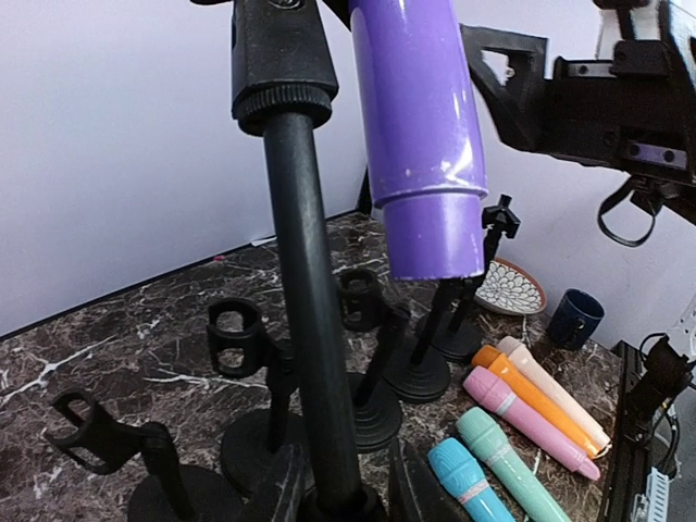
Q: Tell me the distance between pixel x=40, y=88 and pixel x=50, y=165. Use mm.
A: I'd say 100 millimeters.
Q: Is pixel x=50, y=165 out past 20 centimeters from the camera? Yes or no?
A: yes
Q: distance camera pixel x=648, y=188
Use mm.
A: 173 millimeters from the camera.
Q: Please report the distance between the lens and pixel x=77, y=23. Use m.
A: That's 0.301 meters.
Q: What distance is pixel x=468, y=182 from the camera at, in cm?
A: Its depth is about 8.3 centimeters.
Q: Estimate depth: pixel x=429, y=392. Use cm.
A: Approximately 44.5 centimeters.
